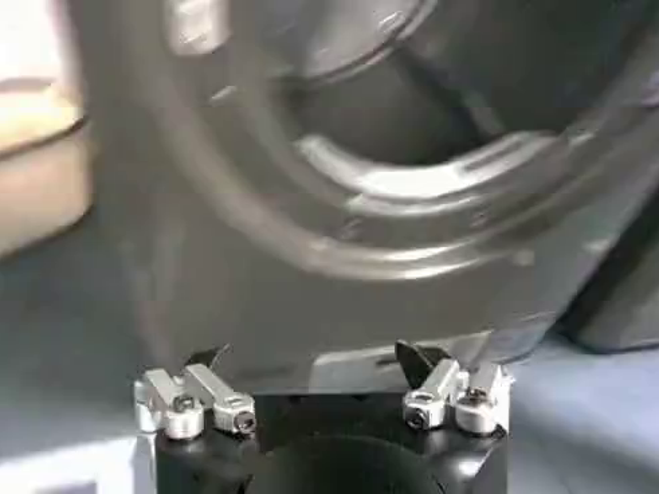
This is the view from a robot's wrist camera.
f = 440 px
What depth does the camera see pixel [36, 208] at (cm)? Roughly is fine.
82

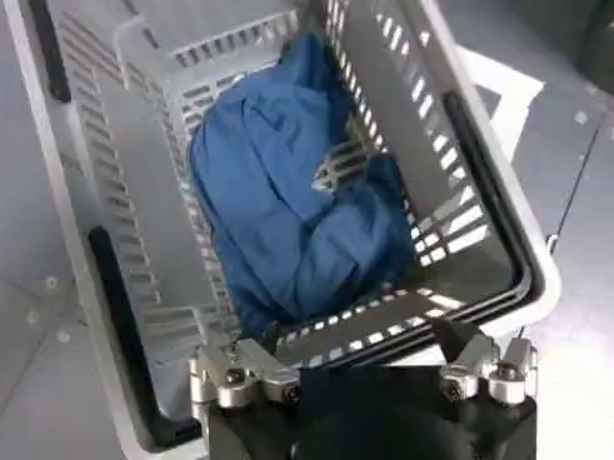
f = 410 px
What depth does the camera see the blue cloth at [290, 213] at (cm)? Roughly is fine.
54

